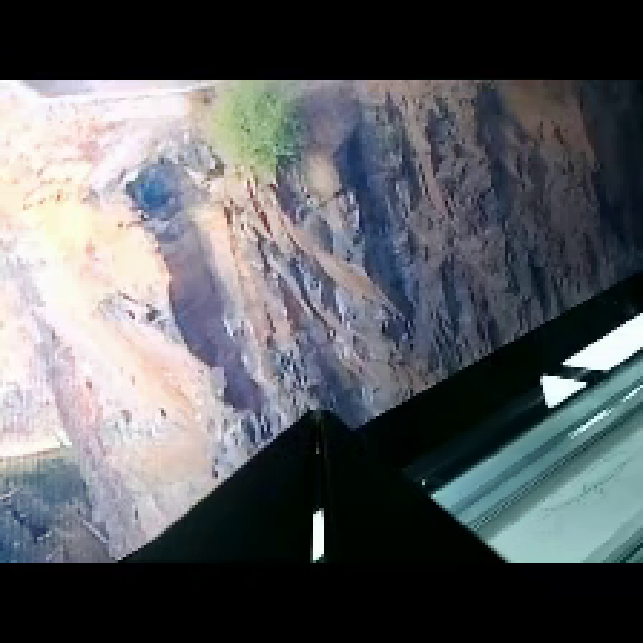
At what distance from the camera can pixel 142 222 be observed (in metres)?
0.299

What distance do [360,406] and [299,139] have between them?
140mm

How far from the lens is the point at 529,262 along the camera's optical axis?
41.7 centimetres

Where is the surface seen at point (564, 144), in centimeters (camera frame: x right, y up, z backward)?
(16.2, 11.5, -42.3)

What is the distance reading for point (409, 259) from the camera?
37.2cm

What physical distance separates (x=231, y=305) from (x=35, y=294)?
0.283ft

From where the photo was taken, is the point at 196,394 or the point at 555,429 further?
the point at 555,429

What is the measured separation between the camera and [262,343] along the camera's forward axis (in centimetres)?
33.3

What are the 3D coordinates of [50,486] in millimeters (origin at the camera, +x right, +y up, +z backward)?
(-105, -65, -290)

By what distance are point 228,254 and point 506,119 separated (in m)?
0.193

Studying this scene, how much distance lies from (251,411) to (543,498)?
220mm

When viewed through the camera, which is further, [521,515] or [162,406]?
[521,515]

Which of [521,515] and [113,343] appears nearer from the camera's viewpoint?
[113,343]

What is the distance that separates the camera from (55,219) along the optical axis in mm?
282

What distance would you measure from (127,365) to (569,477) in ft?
0.995

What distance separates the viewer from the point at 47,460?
0.288 meters

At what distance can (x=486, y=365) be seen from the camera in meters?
0.407

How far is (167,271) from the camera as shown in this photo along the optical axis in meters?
0.306

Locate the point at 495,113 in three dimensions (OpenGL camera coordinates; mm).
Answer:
(112, 126, -394)

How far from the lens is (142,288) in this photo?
301mm

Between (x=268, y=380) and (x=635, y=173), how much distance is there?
298mm
